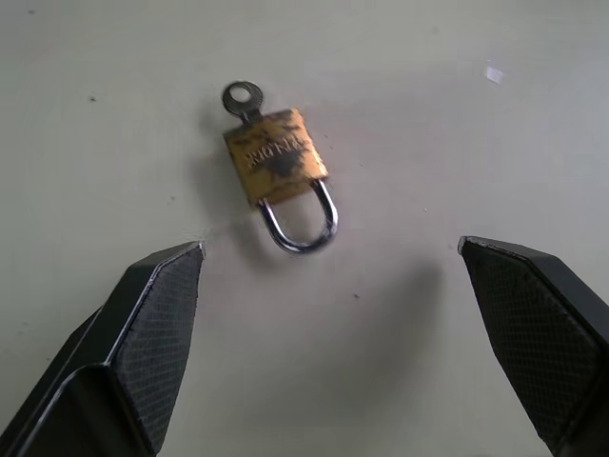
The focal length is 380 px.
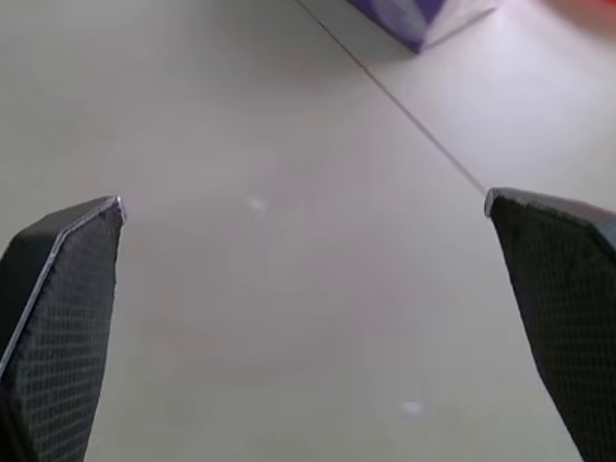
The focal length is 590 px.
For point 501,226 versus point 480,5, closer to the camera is point 501,226.
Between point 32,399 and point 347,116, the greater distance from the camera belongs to point 347,116.
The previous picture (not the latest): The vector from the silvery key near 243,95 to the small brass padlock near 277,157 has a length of 3 cm.
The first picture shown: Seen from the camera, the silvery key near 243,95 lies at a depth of 12 cm.
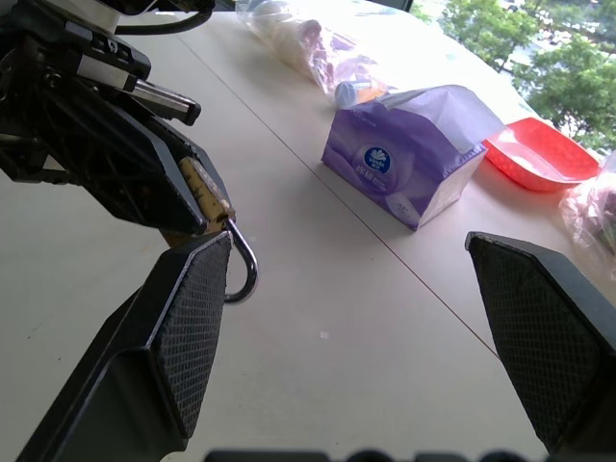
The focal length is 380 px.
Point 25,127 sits 13 cm from the camera.
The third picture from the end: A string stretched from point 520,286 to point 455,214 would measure 4 cm.
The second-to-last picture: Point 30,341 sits 6 cm from the camera.
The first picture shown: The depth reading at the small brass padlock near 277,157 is 10 cm.
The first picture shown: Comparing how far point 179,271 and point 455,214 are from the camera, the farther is point 455,214.
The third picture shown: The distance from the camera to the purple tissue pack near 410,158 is 31 cm.
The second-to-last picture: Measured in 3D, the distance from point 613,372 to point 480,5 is 30 cm.
